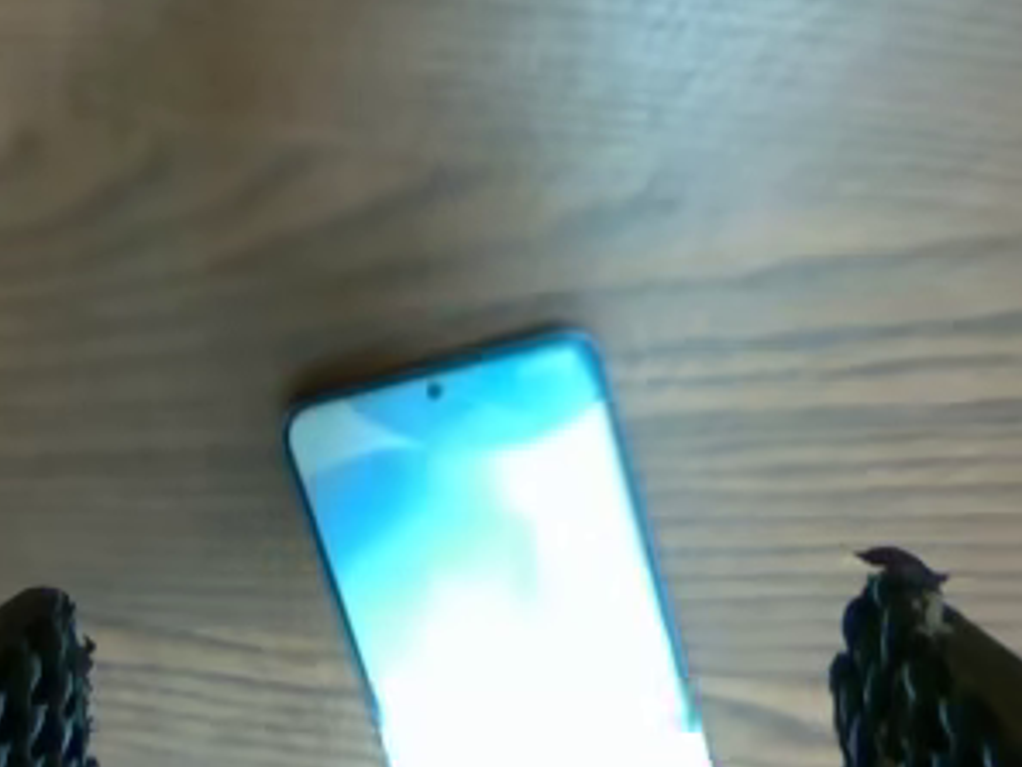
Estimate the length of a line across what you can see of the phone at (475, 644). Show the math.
Real size ≈ 7.4 cm
Opposite edges: (365, 675), (657, 594)
Apparent size = √((657 - 365)² + (675 - 594)²) = 303 px
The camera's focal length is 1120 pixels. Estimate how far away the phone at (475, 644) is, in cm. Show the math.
Distance = focal length · real size / apparent size = 1120 · 7.4 / 303 = 27.4 cm
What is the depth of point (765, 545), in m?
0.272
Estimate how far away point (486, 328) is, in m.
0.262
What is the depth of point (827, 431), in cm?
26.6
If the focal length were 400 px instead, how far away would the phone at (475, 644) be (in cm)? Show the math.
Distance = focal length · real size / apparent size = 400 · 7.4 / 303 = 9.8 cm
